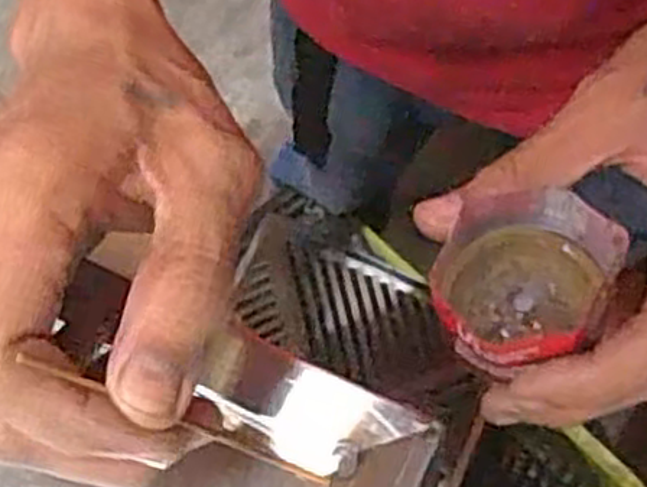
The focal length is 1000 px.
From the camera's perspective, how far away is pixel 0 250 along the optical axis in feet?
0.709

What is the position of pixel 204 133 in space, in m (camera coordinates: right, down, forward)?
(-0.030, -0.027, 0.247)

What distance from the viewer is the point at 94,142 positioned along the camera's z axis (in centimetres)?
23.3

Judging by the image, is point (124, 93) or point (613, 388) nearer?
point (124, 93)

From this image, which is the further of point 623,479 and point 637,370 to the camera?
point 623,479

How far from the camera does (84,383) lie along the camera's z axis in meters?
0.219

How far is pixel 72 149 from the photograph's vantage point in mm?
230

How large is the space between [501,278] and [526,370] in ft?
0.127

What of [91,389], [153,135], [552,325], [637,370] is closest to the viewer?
[91,389]

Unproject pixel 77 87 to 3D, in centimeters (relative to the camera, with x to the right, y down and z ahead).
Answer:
(-6.1, -3.9, 24.5)

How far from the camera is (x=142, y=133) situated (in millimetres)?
243

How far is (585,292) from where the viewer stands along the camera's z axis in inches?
12.28

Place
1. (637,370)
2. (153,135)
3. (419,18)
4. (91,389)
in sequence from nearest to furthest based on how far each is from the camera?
1. (91,389)
2. (153,135)
3. (637,370)
4. (419,18)

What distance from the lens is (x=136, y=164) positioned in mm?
242

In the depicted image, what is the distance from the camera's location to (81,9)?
0.281 m

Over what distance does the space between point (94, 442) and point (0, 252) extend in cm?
4.6

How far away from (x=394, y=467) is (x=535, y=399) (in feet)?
0.176

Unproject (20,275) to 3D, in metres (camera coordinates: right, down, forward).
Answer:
(-0.065, 0.007, 0.215)

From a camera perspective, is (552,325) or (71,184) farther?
(552,325)

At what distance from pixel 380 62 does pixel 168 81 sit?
333mm

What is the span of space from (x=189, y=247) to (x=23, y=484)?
10.3cm

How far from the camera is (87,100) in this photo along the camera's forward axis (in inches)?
9.51

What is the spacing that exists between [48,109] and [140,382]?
2.76 inches
